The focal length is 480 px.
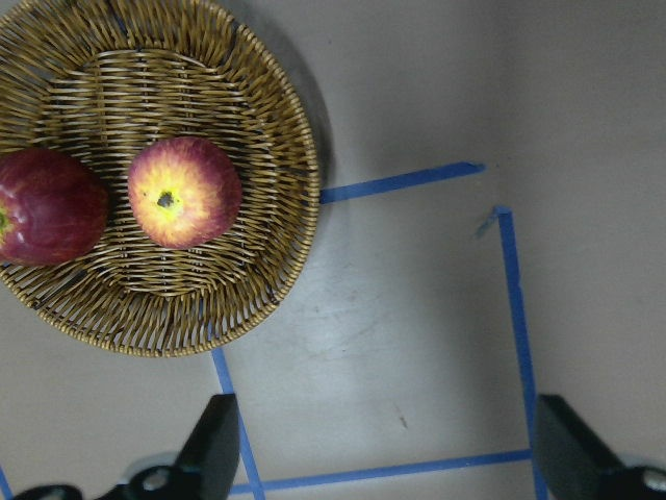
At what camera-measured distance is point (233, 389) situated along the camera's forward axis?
1.299 feet

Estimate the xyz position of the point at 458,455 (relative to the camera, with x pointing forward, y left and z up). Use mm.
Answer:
(397, -101, -168)

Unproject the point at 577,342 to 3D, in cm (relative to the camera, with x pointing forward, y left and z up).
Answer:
(36.6, -18.3, -6.9)

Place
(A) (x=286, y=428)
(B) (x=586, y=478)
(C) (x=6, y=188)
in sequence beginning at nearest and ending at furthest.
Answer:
(B) (x=586, y=478) → (C) (x=6, y=188) → (A) (x=286, y=428)

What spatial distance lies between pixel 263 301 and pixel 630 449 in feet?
1.034

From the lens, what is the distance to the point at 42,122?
34.4 cm

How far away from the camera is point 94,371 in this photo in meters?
0.401

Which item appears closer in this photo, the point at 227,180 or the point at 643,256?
the point at 227,180

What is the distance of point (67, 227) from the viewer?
30.3 centimetres

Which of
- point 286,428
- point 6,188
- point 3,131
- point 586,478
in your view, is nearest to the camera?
point 586,478

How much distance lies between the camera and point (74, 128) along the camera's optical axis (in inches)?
13.65

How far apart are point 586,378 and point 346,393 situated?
7.36 inches

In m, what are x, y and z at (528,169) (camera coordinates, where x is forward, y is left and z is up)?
(0.338, -0.134, 0.058)

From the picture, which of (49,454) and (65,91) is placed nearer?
(65,91)

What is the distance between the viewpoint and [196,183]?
0.933ft

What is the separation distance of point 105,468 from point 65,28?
1.162ft

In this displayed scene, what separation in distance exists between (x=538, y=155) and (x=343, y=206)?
0.140 meters

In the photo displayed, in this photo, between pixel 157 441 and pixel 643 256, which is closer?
pixel 643 256

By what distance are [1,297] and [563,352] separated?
447 mm

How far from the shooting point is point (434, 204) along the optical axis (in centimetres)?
34.8

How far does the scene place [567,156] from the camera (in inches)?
13.13

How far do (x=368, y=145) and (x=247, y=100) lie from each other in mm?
89

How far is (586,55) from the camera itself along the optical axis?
12.49 inches
